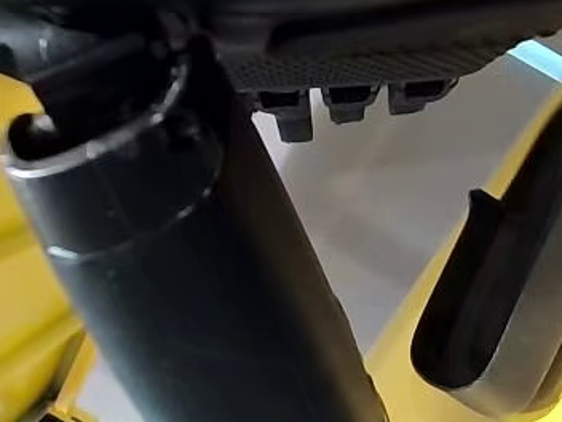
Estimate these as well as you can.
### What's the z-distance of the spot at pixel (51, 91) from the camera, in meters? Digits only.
0.061

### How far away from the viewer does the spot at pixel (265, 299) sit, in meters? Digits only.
0.070

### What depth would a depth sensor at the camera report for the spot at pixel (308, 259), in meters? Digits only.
0.078

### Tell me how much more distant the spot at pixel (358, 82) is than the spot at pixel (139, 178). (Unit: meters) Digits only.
0.021

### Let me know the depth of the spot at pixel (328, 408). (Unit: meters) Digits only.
0.081

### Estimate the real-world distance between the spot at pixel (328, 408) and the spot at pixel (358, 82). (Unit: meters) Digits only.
0.056

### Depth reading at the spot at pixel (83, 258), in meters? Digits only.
0.064

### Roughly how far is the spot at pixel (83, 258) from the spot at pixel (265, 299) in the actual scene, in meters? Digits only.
0.026

